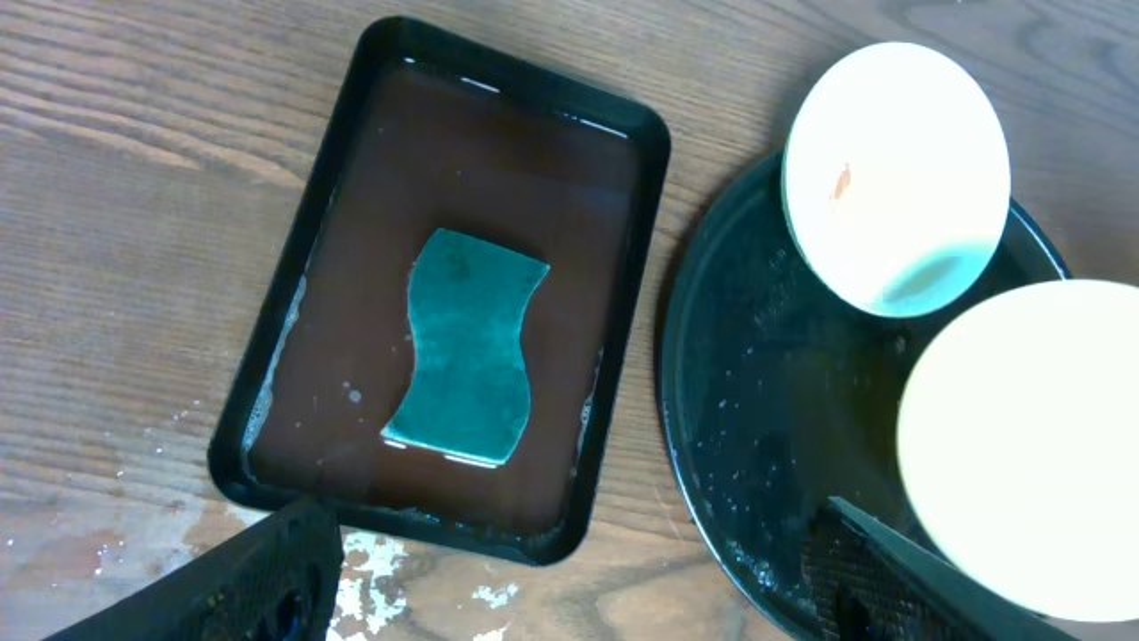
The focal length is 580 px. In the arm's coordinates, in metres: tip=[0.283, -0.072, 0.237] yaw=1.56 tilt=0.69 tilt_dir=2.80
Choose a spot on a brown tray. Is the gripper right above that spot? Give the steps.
Brown tray: at (356, 267)
Spot straight below the gripper: (458, 458)
Error right in the image ≈ -0.061 m
Error up in the image ≈ 0.103 m
Image right, in the arm's axes = (cos(yaw), sin(yaw)) = (cos(1.56), sin(1.56)) = (0.011, 1.000)
Image up, in the arm's axes = (-sin(yaw), cos(yaw)) = (-1.000, 0.011)
Move = error right × image right + error up × image up = -0.061 × (0.011, 1.000) + 0.103 × (-1.000, 0.011) = (-0.104, -0.060) m
Goal = tip + move = (0.283, -0.072) + (-0.104, -0.060) = (0.179, -0.132) m
Distance to move = √((-0.104)² + (-0.060)²) = 0.120 m
Lined up (within 0.02 m)? 0.120 ≥ 0.02, so no
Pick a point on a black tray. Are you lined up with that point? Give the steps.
Black tray: at (730, 410)
Spot straight below the gripper: (458, 458)
Error right in the image ≈ 0.170 m
Error up in the image ≈ 0.030 m
Image right, in the arm's axes = (cos(yaw), sin(yaw)) = (cos(1.56), sin(1.56)) = (0.011, 1.000)
Image up, in the arm's axes = (-sin(yaw), cos(yaw)) = (-1.000, 0.011)
Move = error right × image right + error up × image up = 0.170 × (0.011, 1.000) + 0.030 × (-1.000, 0.011) = (-0.028, 0.170) m
Goal = tip + move = (0.283, -0.072) + (-0.028, 0.170) = (0.255, 0.098) m
Distance to move = √((-0.028)² + 0.170²) = 0.172 m
Lined up (within 0.02 m)? 0.172 ≥ 0.02, so no
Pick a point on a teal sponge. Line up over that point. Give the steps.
Teal sponge: at (467, 348)
Spot straight below the gripper: (458, 458)
Error right in the image ≈ 0.001 m
Error up in the image ≈ 0.060 m
Image right, in the arm's axes = (cos(yaw), sin(yaw)) = (cos(1.56), sin(1.56)) = (0.011, 1.000)
Image up, in the arm's axes = (-sin(yaw), cos(yaw)) = (-1.000, 0.011)
Move = error right × image right + error up × image up = 0.001 × (0.011, 1.000) + 0.060 × (-1.000, 0.011) = (-0.060, 0.002) m
Goal = tip + move = (0.283, -0.072) + (-0.060, 0.002) = (0.223, -0.070) m
Distance to move = √((-0.060)² + 0.002²) = 0.060 m
Lined up before moving (within 0.02 m)? 0.060 ≥ 0.02, so no
